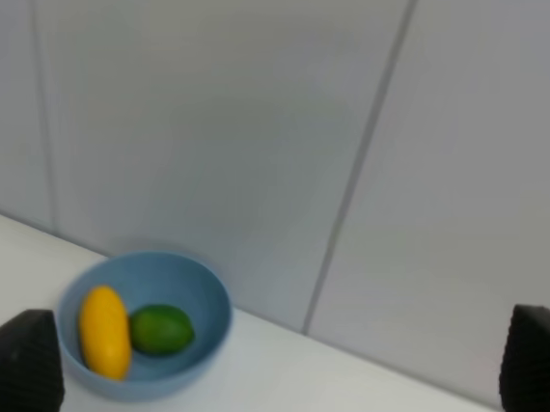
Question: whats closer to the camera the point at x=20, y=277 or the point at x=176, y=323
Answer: point at x=176, y=323

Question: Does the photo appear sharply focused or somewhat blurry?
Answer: Somewhat blurry.

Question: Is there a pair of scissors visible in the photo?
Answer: No, there is not.

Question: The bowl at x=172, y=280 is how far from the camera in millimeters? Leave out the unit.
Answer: 742

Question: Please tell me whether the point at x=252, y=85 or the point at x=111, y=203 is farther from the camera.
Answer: point at x=111, y=203

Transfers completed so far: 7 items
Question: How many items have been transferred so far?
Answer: 7 items.

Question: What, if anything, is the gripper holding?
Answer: Nothing.

